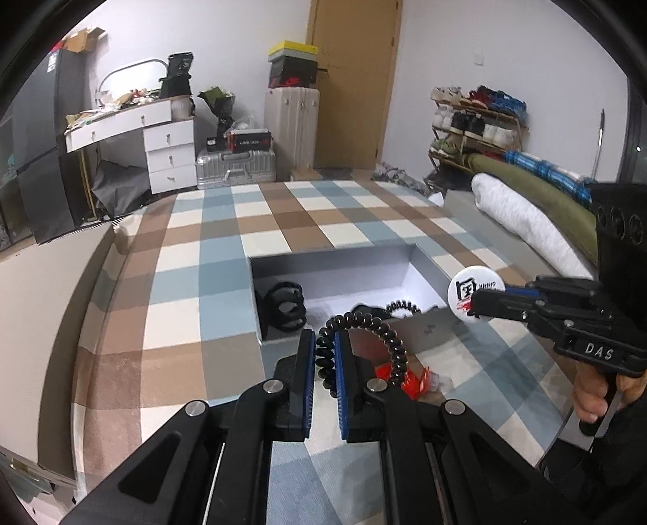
- the spot at pixel (370, 259) or the spot at pixel (296, 301) farther away: The spot at pixel (370, 259).
- checked table in view: Y.
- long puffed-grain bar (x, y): Can't see any long puffed-grain bar.
- depth of the spot at pixel (228, 410): 68 mm.
- sensor-to-white badge distance: 148 mm.
